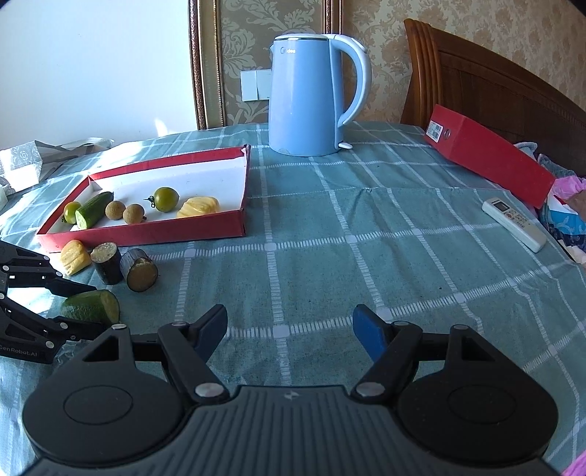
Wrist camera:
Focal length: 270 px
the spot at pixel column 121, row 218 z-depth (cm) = 33.3
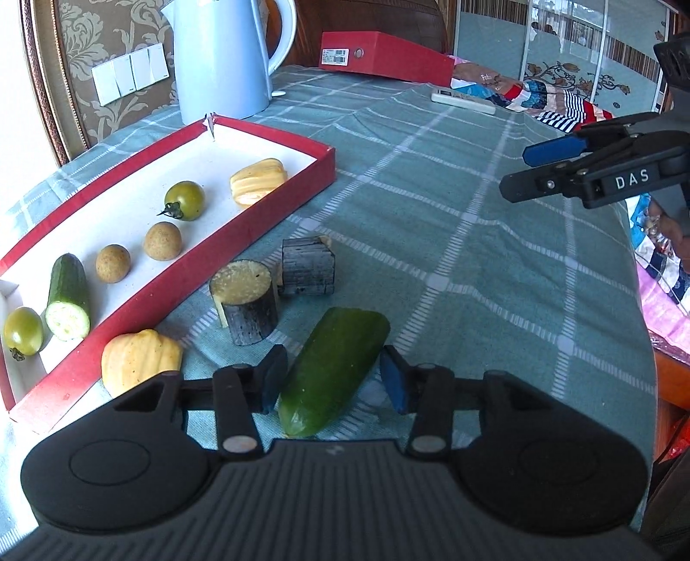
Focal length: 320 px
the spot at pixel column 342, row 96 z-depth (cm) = 50.2
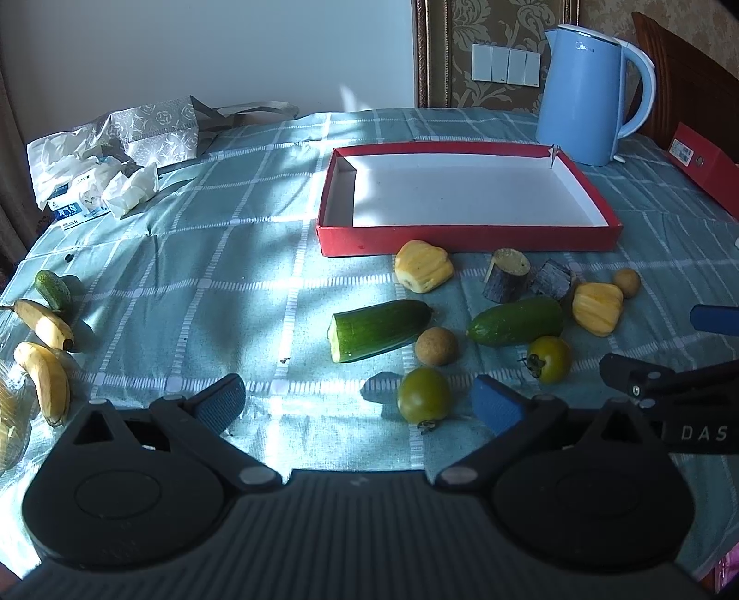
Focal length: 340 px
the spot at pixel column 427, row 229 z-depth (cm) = 28.7
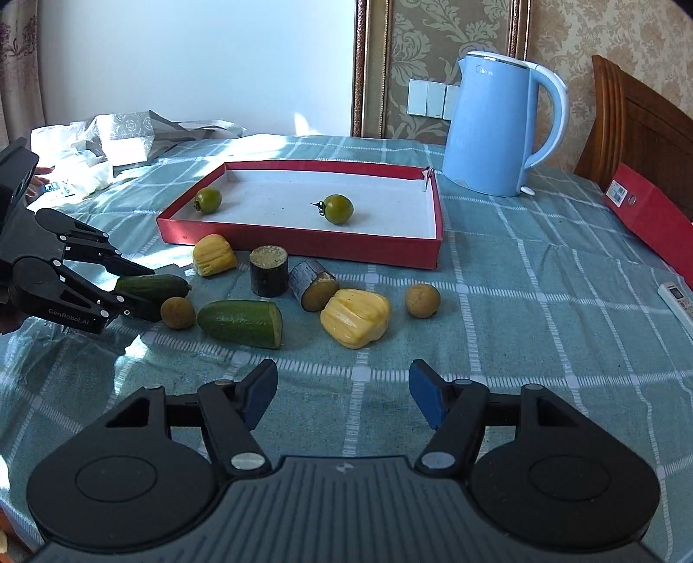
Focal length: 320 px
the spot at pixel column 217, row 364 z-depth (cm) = 22.5
